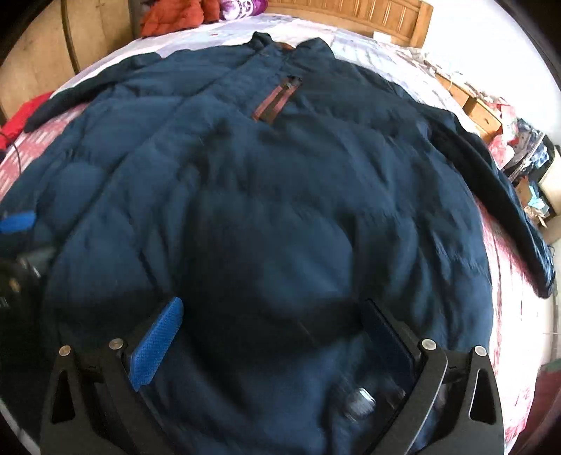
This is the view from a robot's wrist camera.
Question: Is the spot at (215, 386) located more distant from the camera compared to the spot at (315, 252)? Answer in JSON.
Answer: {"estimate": false}

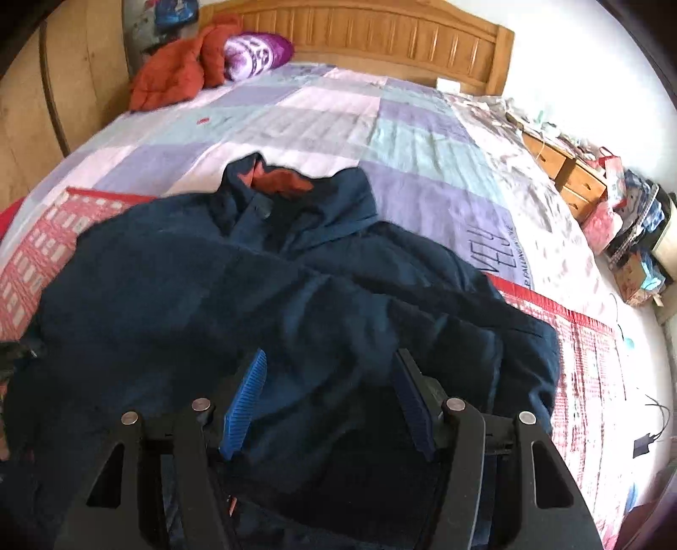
Question: Is the spot at (320, 400) located more distant from the camera compared to the spot at (313, 71)? Answer in JSON.
Answer: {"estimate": false}

